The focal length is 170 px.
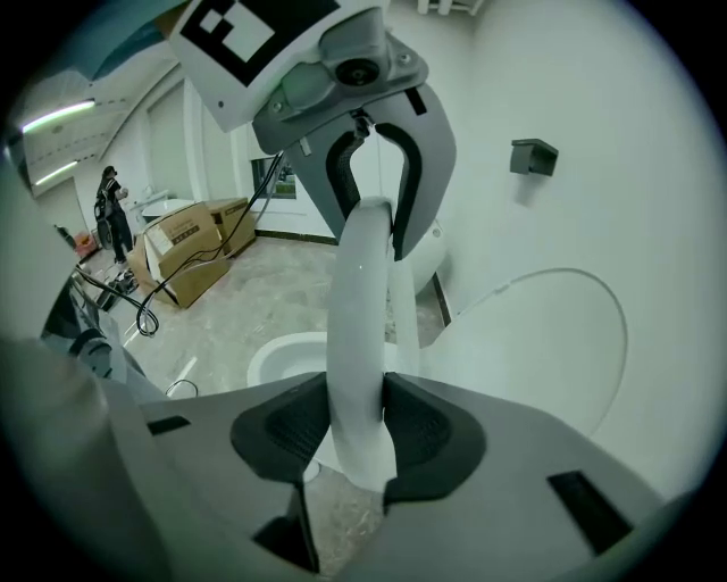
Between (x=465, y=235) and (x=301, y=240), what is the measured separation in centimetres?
178.8

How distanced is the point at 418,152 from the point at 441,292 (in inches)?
54.49

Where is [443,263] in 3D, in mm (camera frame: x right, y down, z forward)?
(691, -211, 1375)

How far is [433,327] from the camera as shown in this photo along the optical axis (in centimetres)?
109.9

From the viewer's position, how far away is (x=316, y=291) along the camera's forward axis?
1.307m

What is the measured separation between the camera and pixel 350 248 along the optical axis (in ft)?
0.346

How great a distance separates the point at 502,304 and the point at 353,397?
0.333 metres

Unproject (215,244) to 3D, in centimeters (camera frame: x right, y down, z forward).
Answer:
(-128.4, -37.5, 120.7)

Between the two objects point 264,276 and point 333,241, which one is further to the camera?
point 333,241

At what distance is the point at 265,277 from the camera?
4.590 feet

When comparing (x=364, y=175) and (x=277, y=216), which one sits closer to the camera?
(x=364, y=175)

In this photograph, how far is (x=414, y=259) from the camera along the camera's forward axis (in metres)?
1.018

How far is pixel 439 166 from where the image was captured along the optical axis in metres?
0.079

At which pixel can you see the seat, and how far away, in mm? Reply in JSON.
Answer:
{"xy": [357, 306], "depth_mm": 87}

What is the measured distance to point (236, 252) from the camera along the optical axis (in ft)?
5.572

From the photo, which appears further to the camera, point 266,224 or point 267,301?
point 266,224

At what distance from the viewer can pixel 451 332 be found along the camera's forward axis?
1.261ft

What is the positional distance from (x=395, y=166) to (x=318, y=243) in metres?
1.196
